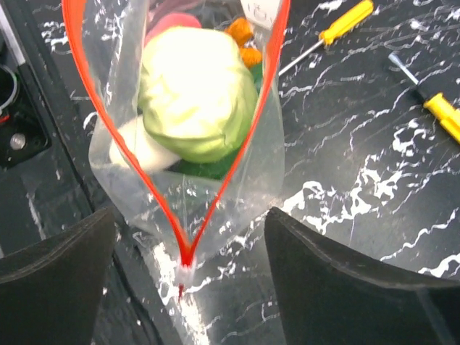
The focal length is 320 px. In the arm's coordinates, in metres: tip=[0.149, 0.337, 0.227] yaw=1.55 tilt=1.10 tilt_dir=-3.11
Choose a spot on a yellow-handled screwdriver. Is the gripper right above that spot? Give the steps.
Yellow-handled screwdriver: pixel (457, 124)
Where the gripper would land: (208, 232)
Gap right in the picture ≈ 0.269 m
Gap up in the picture ≈ 0.109 m
Picture right, in the arm's axes = (cos(yaw), sin(yaw)) = (cos(1.55), sin(1.55)) = (0.021, 1.000)
Picture up, in the arm's axes = (-sin(yaw), cos(yaw)) = (-1.000, 0.021)
Move = gap right × picture right + gap up × picture up = 0.269 × (0.021, 1.000) + 0.109 × (-1.000, 0.021) = (-0.103, 0.271) m
Goal = tip + move = (0.149, 0.337) + (-0.103, 0.271) = (0.046, 0.608) m
Length of the move = √((-0.103)² + 0.271²) = 0.290 m
Lined up (within 0.02 m)? 0.290 ≥ 0.02, so no
